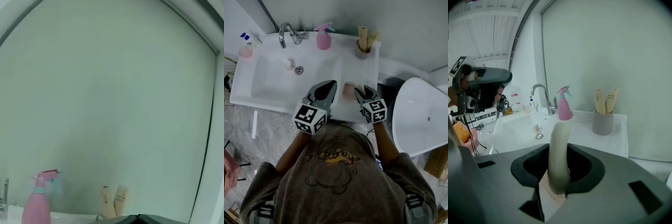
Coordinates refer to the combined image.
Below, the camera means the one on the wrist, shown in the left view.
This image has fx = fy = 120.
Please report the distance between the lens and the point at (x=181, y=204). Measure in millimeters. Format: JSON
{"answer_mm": 647}
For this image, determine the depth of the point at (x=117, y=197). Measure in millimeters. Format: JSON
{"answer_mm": 370}
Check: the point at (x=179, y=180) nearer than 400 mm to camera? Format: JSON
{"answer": false}
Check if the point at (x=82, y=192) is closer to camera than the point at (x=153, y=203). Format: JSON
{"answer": true}
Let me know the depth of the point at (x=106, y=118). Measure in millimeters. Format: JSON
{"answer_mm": 613}
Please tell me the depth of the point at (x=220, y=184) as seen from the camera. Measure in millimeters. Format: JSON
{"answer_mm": 629}
